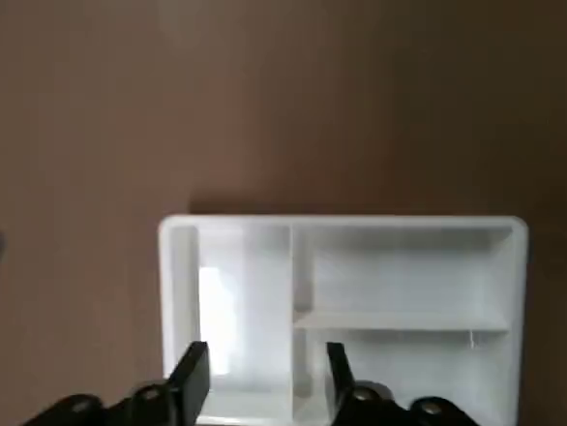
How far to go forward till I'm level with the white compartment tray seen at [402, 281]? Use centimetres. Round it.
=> 11 cm.
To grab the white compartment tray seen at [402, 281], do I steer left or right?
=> Right.
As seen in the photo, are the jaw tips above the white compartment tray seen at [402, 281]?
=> No.
